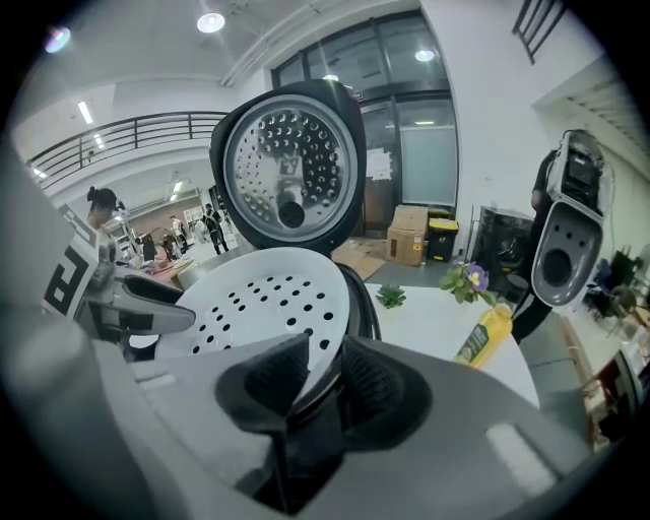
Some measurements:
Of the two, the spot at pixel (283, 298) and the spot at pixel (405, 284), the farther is the spot at pixel (405, 284).
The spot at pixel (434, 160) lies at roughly 1.83 m from the camera.
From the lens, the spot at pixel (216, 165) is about 0.21 m away.
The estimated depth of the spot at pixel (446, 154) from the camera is 1.69 m.
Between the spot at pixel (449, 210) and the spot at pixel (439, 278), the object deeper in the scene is the spot at pixel (449, 210).
